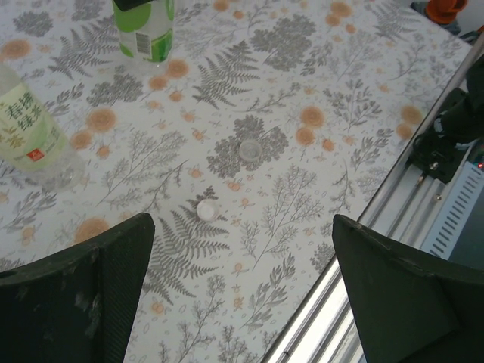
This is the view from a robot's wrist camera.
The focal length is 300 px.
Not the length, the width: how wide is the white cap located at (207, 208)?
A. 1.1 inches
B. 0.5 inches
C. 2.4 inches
A.
